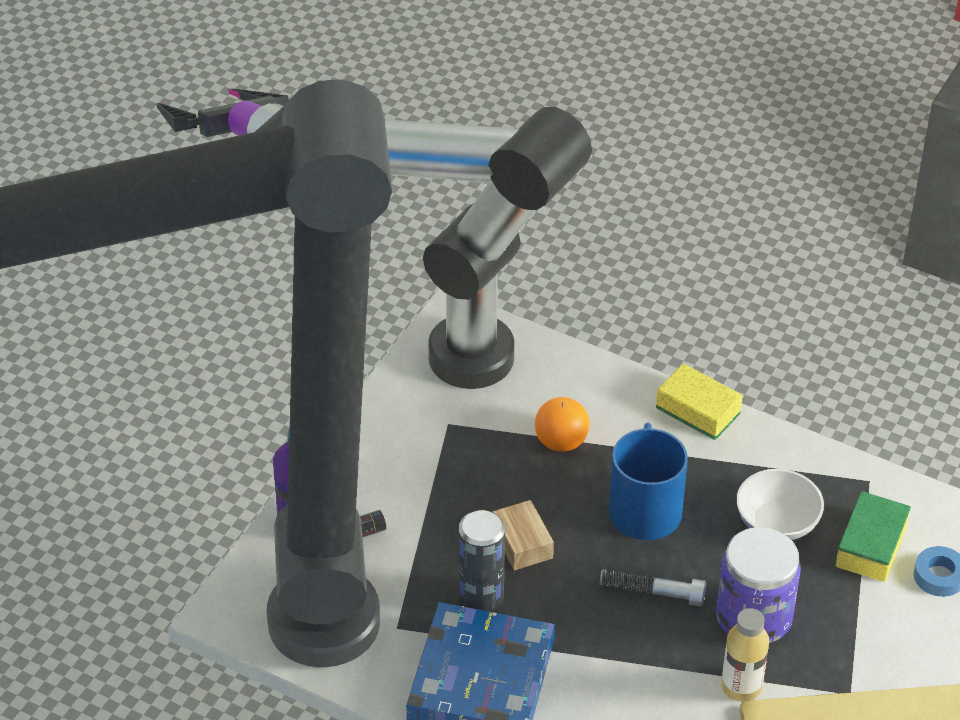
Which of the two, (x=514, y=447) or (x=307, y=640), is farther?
(x=514, y=447)

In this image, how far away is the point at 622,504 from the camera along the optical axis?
293.8cm

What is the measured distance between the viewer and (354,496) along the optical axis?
2690 millimetres

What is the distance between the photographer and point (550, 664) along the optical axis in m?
2.838

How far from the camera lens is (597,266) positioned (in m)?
4.199

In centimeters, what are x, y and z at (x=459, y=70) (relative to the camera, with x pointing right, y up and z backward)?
(-3.8, 53.6, -455.5)

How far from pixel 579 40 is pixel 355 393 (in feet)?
7.147

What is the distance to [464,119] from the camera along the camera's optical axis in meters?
4.460

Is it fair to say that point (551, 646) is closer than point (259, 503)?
Yes

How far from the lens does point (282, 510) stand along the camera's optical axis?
110.25 inches

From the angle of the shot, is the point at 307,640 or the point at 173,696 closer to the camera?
the point at 307,640

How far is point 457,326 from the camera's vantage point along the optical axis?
10.136 feet

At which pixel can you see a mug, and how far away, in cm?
(647, 483), 289.3 cm

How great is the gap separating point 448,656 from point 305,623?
16.9 centimetres

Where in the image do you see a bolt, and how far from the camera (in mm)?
(658, 586), 2888 mm

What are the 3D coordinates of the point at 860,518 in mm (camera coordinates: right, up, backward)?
(455, -189, -2941)

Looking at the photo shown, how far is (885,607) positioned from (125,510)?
1.381 m

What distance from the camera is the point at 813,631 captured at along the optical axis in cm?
287.2

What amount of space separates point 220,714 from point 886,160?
163.0 centimetres
